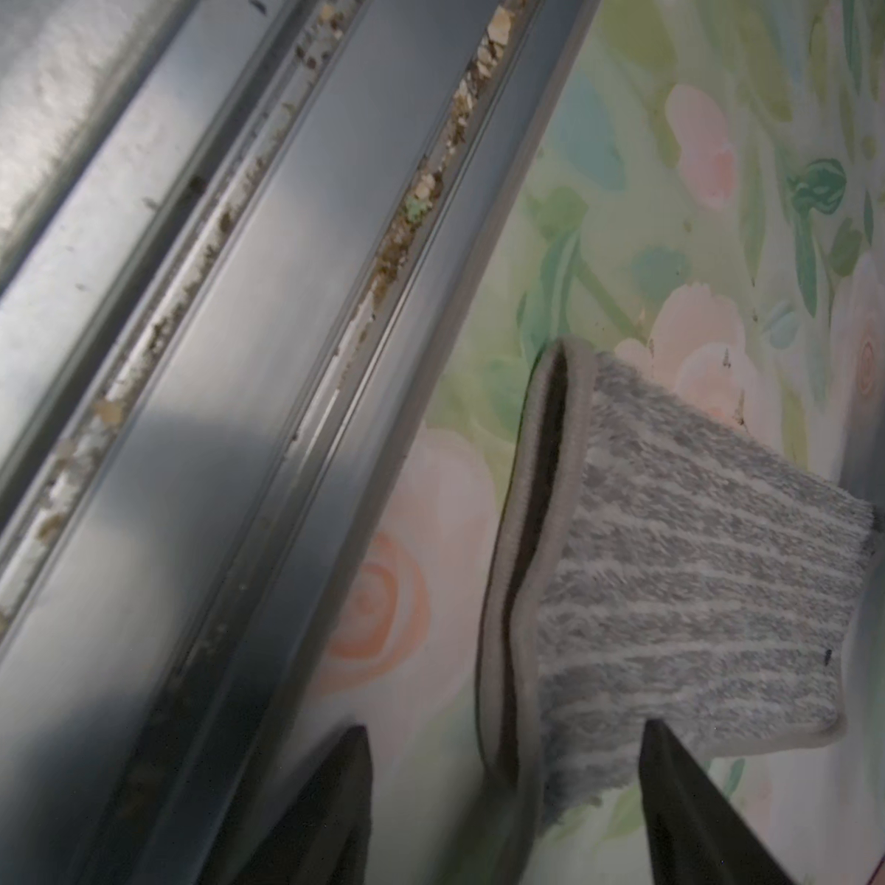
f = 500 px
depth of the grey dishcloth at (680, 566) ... 6.2 in.
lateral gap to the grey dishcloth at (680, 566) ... Right: 2.3 in.
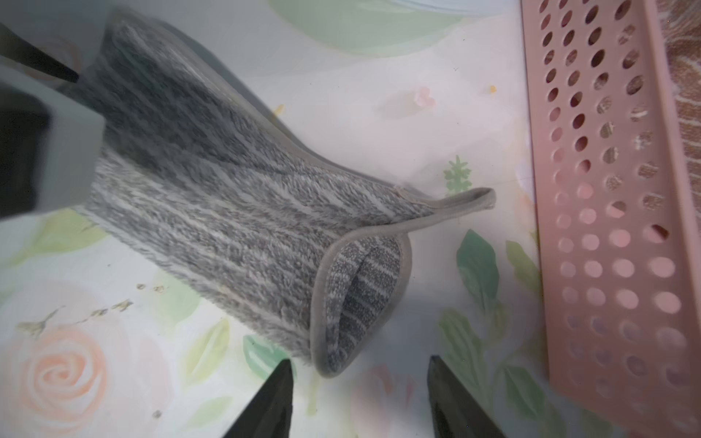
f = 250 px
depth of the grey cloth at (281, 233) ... 5.9 in.
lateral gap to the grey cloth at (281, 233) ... Left: 1.8 in.
